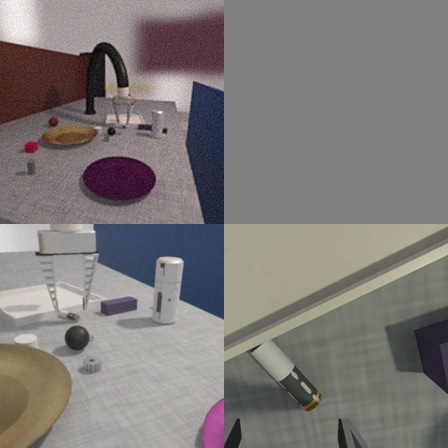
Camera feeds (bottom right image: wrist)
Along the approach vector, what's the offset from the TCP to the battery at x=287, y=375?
The battery at x=287, y=375 is 0.5 inches ahead.
